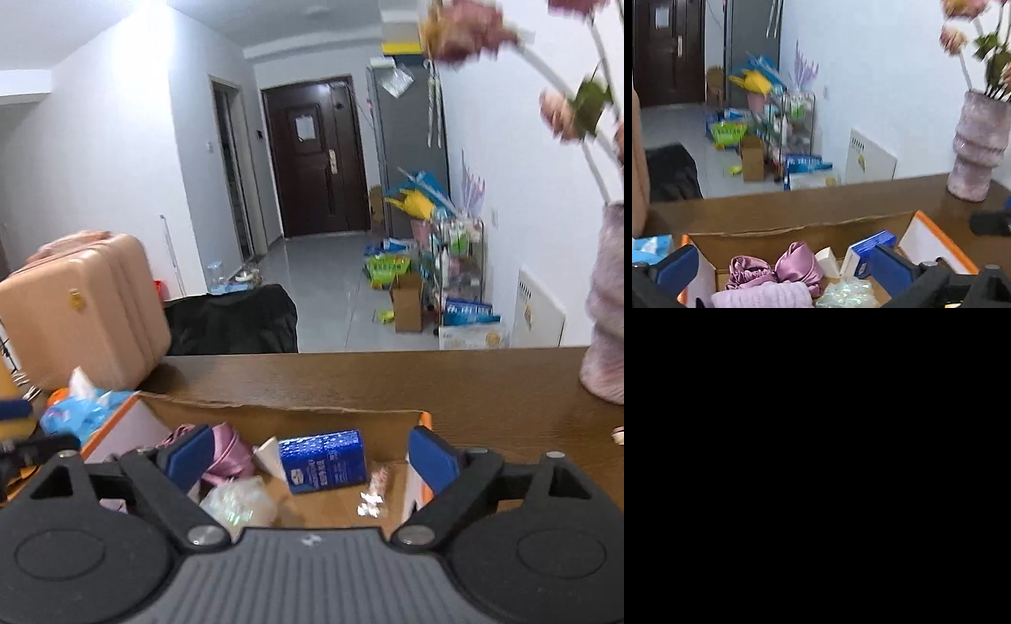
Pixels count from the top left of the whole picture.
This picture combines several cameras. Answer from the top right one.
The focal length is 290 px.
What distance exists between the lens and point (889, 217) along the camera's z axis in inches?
15.48

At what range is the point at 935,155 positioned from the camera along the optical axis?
3.333 ft

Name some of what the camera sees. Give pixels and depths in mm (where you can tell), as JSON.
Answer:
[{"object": "purple satin cloth", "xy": [783, 263], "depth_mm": 301}, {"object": "blue packet", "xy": [875, 244]}, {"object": "folded lilac towel", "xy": [766, 307], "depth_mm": 243}, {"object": "open cardboard box", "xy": [794, 232], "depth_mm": 344}, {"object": "clear crinkly bag", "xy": [846, 298]}]

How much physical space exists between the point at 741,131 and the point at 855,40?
58.75 inches

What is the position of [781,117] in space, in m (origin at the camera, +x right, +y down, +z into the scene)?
(-0.290, -0.269, 2.090)

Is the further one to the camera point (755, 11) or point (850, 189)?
point (755, 11)

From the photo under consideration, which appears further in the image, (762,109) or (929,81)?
(762,109)

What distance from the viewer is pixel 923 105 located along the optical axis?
1.065 metres

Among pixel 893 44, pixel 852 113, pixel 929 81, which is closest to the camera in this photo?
pixel 929 81

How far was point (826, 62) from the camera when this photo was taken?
181.9 cm

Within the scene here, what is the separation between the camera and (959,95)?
889 mm

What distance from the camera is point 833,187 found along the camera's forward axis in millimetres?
597

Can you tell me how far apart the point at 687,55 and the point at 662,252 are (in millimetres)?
4368

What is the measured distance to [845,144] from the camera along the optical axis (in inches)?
65.46

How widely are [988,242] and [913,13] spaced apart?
0.935 m

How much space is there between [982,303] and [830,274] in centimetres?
31.5

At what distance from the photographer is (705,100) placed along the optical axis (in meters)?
4.196

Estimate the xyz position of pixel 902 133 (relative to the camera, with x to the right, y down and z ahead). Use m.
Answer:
(0.347, -0.090, 1.194)
